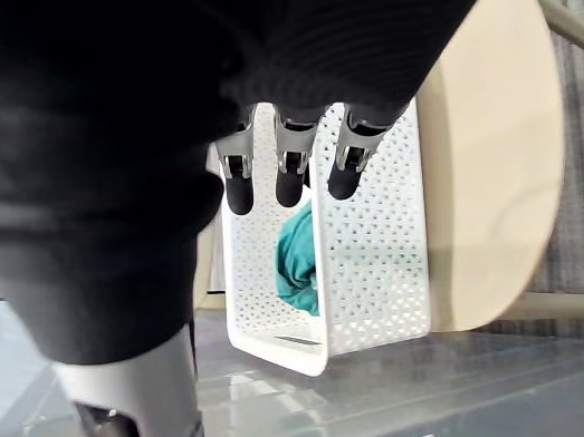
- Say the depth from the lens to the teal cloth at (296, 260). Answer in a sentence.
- The teal cloth at (296, 260) has a depth from the camera of 402 mm.
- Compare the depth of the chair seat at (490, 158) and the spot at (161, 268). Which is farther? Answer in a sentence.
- When the chair seat at (490, 158) and the spot at (161, 268) are compared by camera distance, the farther is the chair seat at (490, 158).
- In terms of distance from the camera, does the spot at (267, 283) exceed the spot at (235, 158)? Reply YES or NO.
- YES
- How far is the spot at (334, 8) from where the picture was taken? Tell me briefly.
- The depth at the spot at (334, 8) is 53 mm.
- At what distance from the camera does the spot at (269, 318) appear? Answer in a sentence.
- The spot at (269, 318) has a depth from the camera of 472 mm.
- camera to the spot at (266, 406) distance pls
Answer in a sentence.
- The camera sees the spot at (266, 406) at a depth of 282 mm.
